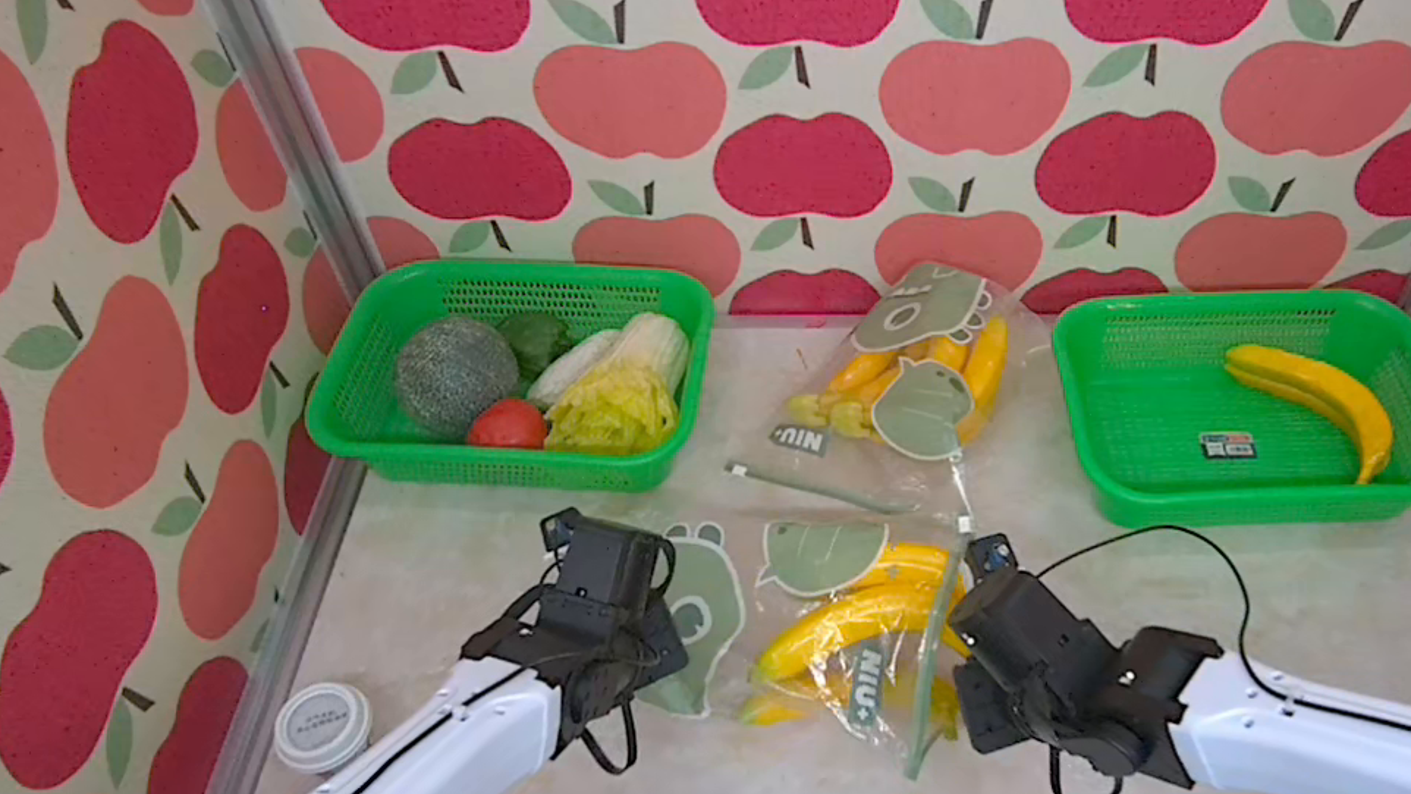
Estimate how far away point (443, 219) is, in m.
1.163
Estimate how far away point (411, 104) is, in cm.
105.6
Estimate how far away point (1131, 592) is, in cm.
101.9
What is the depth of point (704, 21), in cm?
100.2
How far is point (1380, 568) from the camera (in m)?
1.036
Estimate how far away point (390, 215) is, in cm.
116.2
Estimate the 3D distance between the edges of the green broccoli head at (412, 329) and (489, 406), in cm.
10.5
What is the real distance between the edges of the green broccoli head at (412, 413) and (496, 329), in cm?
11.4
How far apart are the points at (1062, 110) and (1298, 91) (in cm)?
22.7
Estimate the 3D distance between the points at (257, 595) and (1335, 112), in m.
1.151
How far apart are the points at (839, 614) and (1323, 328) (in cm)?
65.3
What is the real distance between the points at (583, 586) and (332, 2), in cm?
63.9
